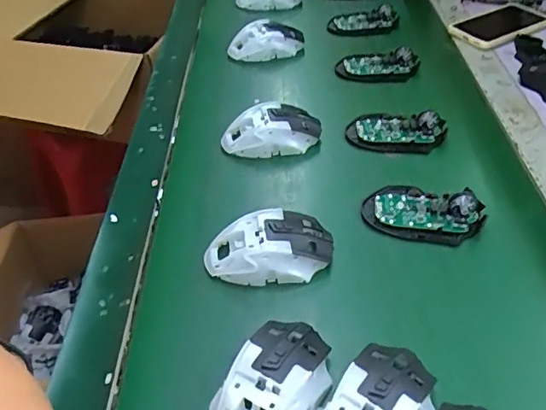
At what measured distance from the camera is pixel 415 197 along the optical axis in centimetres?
51.8

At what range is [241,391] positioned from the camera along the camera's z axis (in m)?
0.355

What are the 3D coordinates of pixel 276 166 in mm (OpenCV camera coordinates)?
(4, -43, 578)

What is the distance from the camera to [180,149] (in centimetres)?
61.5

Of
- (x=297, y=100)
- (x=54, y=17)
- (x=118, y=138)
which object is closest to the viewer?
(x=297, y=100)

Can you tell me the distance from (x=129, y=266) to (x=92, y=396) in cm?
12.7

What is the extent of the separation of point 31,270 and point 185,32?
1.986ft

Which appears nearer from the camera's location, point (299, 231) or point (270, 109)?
point (299, 231)

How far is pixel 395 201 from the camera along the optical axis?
0.515m

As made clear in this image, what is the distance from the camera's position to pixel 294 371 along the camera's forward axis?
35.9 cm

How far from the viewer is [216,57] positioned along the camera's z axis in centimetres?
74.1

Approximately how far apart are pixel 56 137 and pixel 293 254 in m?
0.955

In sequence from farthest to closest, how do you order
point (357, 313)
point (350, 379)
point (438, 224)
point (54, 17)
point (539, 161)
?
point (54, 17) → point (539, 161) → point (438, 224) → point (357, 313) → point (350, 379)

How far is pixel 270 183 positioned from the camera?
0.558 metres

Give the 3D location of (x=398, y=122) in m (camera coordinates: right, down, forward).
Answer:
(0.151, -0.099, 0.611)

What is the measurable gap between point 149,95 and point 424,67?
0.389 m

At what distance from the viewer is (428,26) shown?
2.711 ft

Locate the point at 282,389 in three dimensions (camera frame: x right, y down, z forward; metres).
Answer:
(0.007, 0.128, 0.352)

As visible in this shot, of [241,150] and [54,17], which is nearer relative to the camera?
[241,150]

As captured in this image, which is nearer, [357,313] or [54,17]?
[357,313]

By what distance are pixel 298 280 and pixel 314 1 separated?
636 mm

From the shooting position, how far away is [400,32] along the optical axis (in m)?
0.825

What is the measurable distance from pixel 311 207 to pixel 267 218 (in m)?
0.070
